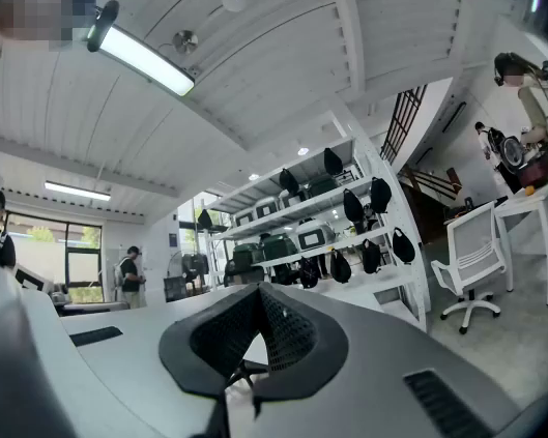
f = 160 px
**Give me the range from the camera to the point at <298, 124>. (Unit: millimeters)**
Around 2027 mm

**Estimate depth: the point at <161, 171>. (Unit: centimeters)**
Around 235.6 cm

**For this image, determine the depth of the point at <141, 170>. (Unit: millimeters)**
Around 2133 mm

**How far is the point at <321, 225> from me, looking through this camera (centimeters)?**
Around 136.7 cm

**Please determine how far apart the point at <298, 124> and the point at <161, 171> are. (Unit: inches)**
Around 98.3 in

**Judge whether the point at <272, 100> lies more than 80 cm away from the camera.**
Yes

